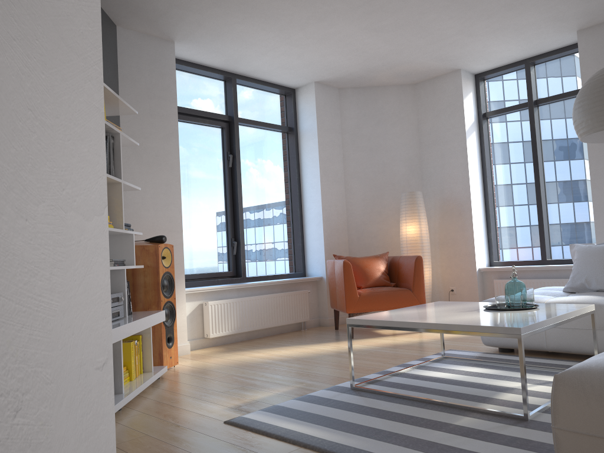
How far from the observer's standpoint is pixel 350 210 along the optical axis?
6.67 metres

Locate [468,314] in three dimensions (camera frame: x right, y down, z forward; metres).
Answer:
(0.99, 0.52, 3.12)

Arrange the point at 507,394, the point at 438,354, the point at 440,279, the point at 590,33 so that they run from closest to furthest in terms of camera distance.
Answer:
the point at 507,394 → the point at 438,354 → the point at 590,33 → the point at 440,279

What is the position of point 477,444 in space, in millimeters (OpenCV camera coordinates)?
(736, 914, 2194)

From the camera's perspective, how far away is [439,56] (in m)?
5.87

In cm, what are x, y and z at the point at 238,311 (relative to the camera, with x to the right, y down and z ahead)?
(-66, 88, 540)

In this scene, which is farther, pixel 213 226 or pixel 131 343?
pixel 213 226

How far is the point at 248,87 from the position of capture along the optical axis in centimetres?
631

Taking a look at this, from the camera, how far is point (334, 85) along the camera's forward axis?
666 centimetres

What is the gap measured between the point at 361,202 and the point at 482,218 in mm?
1485

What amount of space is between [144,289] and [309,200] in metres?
2.86

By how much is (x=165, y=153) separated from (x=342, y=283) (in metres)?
2.14

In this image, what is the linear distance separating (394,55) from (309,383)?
3814 millimetres

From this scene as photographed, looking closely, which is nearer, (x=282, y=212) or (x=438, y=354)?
(x=438, y=354)

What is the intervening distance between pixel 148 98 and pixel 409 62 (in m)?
2.98

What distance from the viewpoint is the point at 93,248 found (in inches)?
14.5

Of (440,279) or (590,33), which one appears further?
(440,279)

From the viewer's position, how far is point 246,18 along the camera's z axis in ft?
15.4

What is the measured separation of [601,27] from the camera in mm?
5215

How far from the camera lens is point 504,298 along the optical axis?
10.5 ft

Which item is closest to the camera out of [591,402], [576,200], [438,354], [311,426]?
[591,402]

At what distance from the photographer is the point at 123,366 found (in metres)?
3.50

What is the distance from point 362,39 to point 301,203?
2.17 metres
